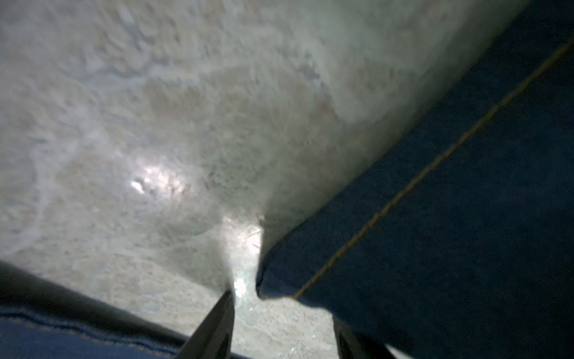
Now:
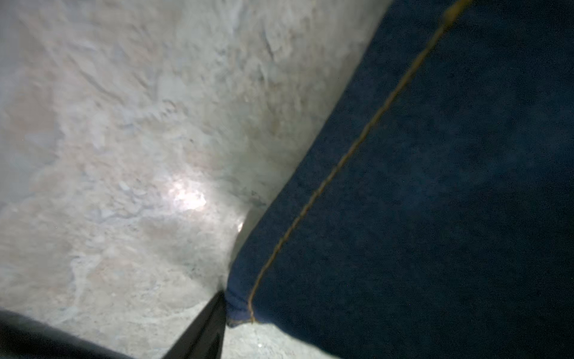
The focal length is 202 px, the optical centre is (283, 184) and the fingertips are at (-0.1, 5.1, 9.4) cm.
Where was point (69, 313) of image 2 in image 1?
[26, 237]
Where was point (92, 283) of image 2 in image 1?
[65, 191]
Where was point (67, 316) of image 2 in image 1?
[23, 242]
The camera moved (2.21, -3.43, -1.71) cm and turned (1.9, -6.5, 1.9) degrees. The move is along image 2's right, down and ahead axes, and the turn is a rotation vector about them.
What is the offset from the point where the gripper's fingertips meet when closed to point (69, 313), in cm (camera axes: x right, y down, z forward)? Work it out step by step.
Same point in image 1: (26, 237)
Lens distortion: small, but non-square pixels can throw off triangulation
Estimated depth ≈ 9.4 cm
Right of the camera ≈ -10.0 cm
Down from the camera ≈ 5.6 cm
Offset = (right, down, depth) − fingertips = (-10.0, 5.6, 9.4) − (-0.1, 5.1, 9.4) = (-9.9, 0.5, 0.0) cm
If I closed now, would that point be between the fingertips? no
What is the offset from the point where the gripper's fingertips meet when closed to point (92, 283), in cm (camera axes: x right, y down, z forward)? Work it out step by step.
Same point in image 1: (65, 191)
Lens distortion: small
Corrected for the turn = (65, 191) rotated by (-1.9, 6.5, -1.9) degrees = (109, 203)
Parallax in y = 203 − 283 = -80 px
Pixels from centre = 203 − 184 = 19 px
Depth = (focal length × move down − pixels from centre × move ahead) / parallax = (202 × (-3.43) − 19 × (-1.71)) / (-80) = (-692.86 − (-32.49)) / (-80) = -660.37 / (-80) = 8.3 cm
Right of the camera ≈ -7.8 cm
Down from the camera ≈ 3.8 cm
Offset = (right, down, depth) − fingertips = (-7.8, 3.8, 8.3) − (-0.1, 5.1, 9.4) = (-7.7, -1.3, -1.1) cm
If I closed now, would that point be between the fingertips? no
